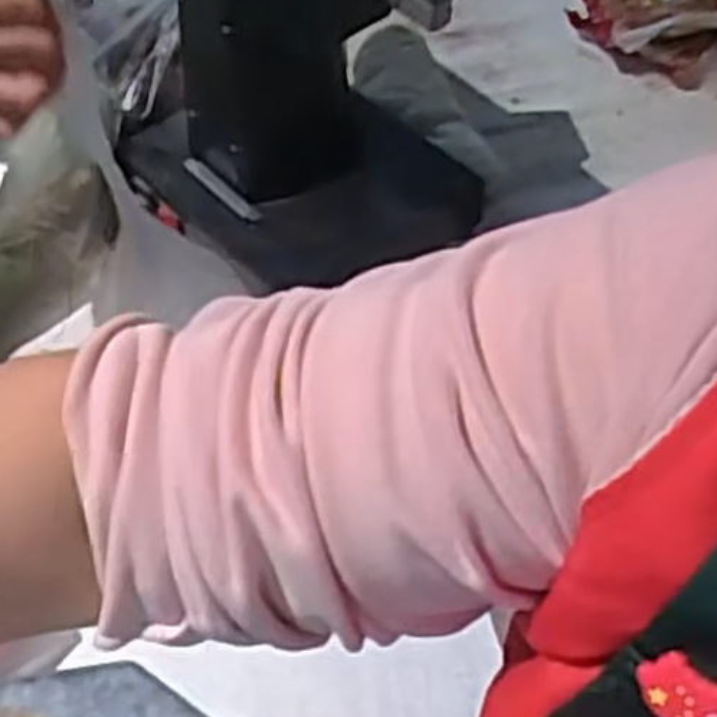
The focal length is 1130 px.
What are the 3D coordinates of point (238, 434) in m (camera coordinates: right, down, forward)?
(-0.033, 0.020, 0.304)

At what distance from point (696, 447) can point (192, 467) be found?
5.16 inches

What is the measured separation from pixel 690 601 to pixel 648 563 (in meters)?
0.013

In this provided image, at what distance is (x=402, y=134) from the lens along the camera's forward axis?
3.149ft

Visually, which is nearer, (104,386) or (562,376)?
(562,376)

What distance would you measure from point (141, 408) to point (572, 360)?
125mm

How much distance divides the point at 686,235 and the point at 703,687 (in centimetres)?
10.3

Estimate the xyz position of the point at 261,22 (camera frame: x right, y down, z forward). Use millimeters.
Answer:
(-68, -234, 775)

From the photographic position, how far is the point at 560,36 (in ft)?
3.542

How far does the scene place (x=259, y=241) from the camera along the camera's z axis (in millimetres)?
872

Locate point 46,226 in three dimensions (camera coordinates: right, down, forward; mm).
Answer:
(-245, -104, 869)

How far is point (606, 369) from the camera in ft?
0.884

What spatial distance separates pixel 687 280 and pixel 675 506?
0.052 meters

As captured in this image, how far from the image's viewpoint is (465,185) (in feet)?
3.045

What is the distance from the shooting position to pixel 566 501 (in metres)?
0.286

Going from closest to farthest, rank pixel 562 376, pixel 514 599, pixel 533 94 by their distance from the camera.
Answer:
pixel 562 376 < pixel 514 599 < pixel 533 94

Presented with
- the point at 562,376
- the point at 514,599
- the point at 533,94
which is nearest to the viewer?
the point at 562,376

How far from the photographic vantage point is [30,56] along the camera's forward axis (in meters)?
0.537

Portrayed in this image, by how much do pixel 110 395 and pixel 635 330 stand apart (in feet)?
0.486

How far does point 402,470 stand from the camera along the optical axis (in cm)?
29.4

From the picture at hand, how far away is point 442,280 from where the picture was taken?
1.039ft

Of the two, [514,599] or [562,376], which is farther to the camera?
[514,599]
